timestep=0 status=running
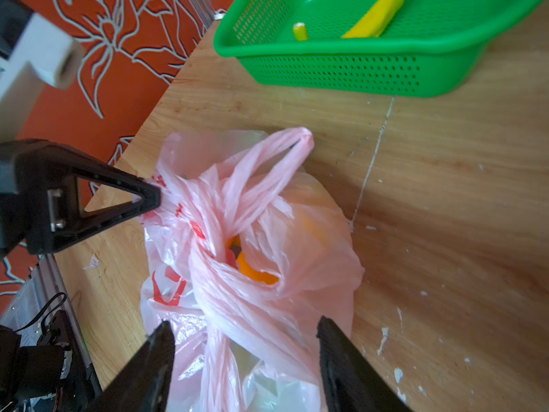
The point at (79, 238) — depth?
I'd estimate 6.0 inches.
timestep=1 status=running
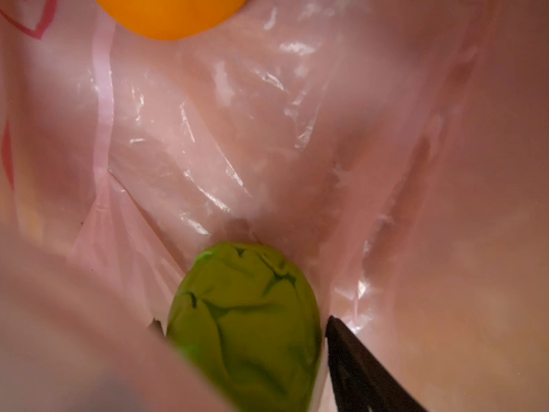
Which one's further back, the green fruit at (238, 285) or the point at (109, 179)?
I think the point at (109, 179).
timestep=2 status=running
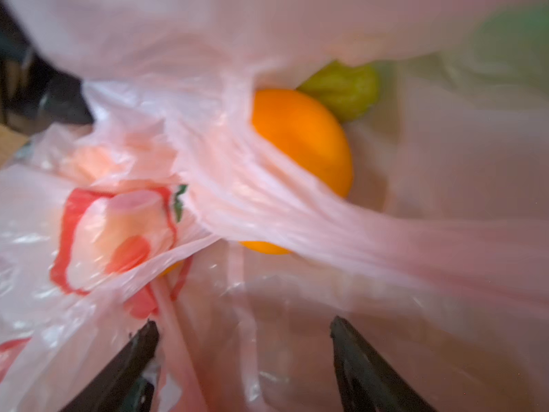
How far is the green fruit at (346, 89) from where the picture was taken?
Looks like 5.2 inches.
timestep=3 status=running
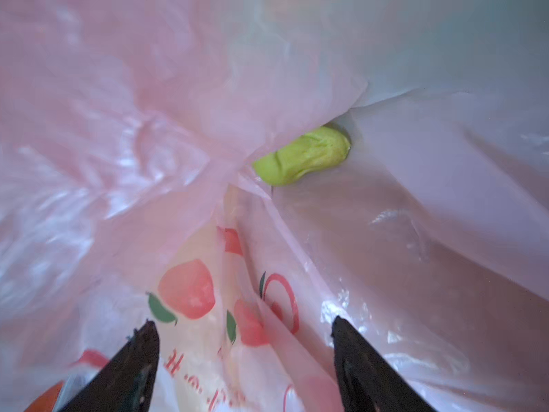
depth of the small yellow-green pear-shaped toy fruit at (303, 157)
Depth: 8.1 inches.
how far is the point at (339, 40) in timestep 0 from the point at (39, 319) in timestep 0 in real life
About 26.3 inches apart.
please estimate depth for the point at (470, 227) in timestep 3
It's roughly 6.1 inches from the lens.
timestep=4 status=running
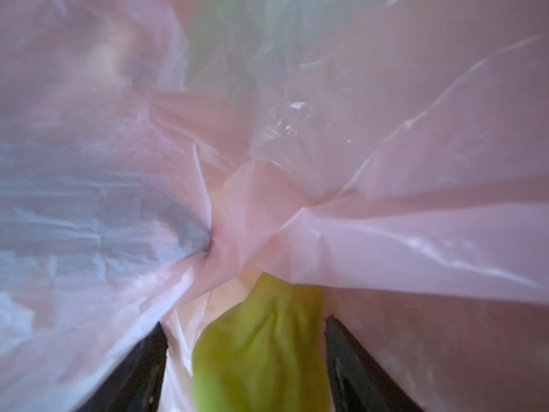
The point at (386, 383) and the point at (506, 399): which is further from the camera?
The point at (506, 399) is farther.
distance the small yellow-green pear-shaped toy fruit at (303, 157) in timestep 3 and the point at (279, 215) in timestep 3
roughly 2.6 inches
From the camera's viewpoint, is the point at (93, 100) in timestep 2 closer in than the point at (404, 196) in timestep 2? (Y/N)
Y.
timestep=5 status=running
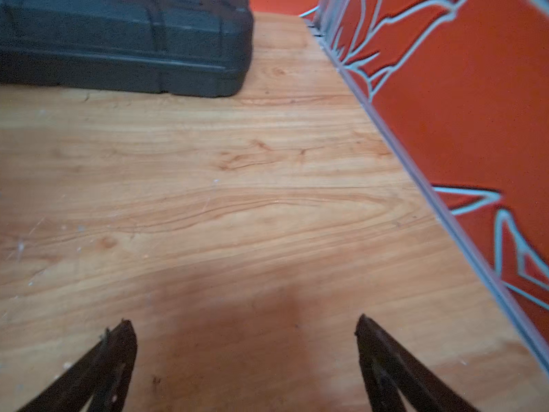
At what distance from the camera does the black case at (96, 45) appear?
About 6.2 inches.
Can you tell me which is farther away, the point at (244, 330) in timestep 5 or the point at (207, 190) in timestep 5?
The point at (207, 190) in timestep 5 sits farther back.
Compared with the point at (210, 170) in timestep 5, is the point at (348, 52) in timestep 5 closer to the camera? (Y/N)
N.
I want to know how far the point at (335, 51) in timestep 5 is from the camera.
That's 17.3 inches.
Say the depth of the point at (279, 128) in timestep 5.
Its depth is about 9.0 inches.
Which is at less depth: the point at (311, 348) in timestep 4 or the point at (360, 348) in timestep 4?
It's the point at (360, 348) in timestep 4.
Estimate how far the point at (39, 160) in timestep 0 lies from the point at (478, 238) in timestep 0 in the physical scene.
Approximately 13.3 inches.
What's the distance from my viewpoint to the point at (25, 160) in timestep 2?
Depth: 3.8 inches.
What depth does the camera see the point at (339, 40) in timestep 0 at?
Looks like 9.5 inches.
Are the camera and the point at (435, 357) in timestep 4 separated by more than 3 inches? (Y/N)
Y.
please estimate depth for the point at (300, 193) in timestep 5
It's about 7.7 inches away.
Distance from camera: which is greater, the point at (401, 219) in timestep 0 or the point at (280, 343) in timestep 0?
It would be the point at (401, 219) in timestep 0.
